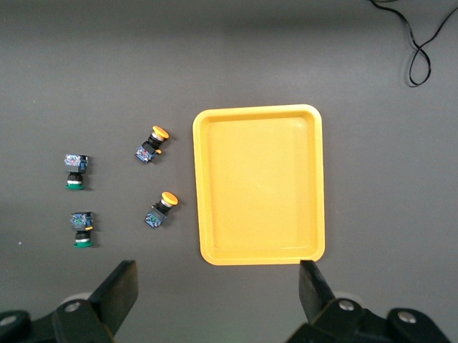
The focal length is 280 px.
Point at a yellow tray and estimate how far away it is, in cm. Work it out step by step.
Position in the image: (258, 184)
Opposite edges: (256, 106), (264, 264)
Size in the image = sqrt((264 - 256)^2 + (264 - 106)^2) = 158 px
True size ≈ 33.4 cm
Depth = focal length * true size / size in the image = 280 * 33.4 / 158 = 59.2 cm
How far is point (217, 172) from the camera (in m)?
0.61
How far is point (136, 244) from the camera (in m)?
0.64
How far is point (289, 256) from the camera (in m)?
0.60
